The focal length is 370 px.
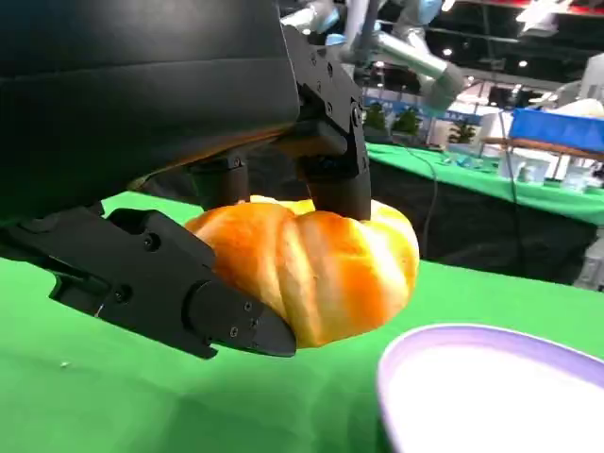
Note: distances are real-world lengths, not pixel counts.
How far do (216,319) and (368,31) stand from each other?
86.1 centimetres

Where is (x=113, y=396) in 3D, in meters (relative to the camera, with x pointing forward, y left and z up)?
(0.189, 0.099, -0.087)

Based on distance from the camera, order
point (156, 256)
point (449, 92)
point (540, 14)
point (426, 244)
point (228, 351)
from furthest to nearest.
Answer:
point (540, 14) → point (449, 92) → point (426, 244) → point (228, 351) → point (156, 256)

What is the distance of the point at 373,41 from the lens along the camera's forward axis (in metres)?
0.855

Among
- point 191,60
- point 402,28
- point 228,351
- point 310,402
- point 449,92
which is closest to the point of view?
point 191,60

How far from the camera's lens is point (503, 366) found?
255 millimetres

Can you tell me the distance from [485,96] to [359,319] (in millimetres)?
5527

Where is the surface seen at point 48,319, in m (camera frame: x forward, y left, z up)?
(0.241, 0.169, -0.060)

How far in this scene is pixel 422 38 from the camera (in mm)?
1652

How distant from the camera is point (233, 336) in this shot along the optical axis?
0.103 metres

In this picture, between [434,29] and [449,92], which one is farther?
[434,29]

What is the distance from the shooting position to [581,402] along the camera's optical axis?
0.756 ft

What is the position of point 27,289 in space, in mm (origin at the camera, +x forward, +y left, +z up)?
(272, 207, -46)

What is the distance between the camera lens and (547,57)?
5.044m

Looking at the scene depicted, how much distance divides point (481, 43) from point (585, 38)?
133.4 cm

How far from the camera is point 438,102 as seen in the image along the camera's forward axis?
1.544m

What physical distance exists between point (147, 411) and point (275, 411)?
0.210 ft

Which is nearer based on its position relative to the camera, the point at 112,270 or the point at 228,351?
the point at 112,270

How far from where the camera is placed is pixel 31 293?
26.9cm

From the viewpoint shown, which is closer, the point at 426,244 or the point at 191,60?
the point at 191,60

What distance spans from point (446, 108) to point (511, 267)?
91.2cm

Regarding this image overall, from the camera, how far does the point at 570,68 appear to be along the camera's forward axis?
5.018 meters

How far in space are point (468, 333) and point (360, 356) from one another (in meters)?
0.082
